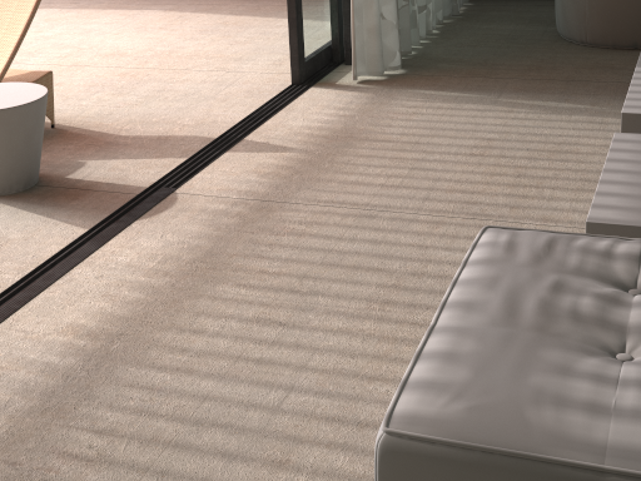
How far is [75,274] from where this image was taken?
3.75 meters

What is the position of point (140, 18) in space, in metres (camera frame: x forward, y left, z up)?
(8.09, 1.34, 1.65)

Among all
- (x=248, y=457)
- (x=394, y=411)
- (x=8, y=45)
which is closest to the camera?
(x=394, y=411)

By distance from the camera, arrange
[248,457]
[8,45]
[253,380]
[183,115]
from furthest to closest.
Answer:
1. [183,115]
2. [8,45]
3. [253,380]
4. [248,457]

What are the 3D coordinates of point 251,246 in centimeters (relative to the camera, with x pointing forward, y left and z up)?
(391, 24, -2)

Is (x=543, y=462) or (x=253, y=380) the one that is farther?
(x=253, y=380)

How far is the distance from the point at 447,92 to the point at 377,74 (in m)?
0.48

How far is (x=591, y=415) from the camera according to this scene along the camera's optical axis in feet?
6.96

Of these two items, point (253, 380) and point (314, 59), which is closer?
point (253, 380)

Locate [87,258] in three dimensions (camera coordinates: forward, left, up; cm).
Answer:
(387, 82, -6)

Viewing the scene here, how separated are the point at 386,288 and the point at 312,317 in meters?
0.29

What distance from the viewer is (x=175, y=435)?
2824 mm

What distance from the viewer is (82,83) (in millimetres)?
6306

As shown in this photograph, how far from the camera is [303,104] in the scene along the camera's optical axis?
5582mm

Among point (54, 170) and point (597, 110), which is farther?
point (597, 110)

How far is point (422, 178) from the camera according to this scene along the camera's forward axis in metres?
4.49

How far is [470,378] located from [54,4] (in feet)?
24.3

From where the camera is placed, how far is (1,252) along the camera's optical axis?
13.1 ft

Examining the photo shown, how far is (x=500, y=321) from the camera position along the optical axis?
244 centimetres

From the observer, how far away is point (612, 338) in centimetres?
240

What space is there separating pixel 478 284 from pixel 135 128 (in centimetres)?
314

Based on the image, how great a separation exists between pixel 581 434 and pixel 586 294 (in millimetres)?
527

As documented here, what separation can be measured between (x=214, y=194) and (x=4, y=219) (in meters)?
0.83
